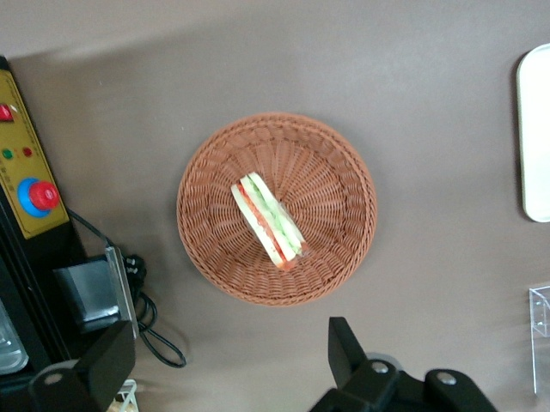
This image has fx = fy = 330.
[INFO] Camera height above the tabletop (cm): 52.7
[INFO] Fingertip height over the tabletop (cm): 38.2
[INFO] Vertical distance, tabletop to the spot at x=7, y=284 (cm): 13.8
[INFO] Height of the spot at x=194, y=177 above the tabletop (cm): 5.0
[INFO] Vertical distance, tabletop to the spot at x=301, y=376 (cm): 0.0
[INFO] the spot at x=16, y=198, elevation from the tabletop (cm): 9.5
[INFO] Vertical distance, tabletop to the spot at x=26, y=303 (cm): 12.9
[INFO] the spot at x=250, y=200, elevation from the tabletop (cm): 6.1
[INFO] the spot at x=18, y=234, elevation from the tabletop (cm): 11.2
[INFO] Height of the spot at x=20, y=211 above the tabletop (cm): 9.6
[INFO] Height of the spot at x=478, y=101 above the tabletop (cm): 0.0
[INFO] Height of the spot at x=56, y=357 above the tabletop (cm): 11.8
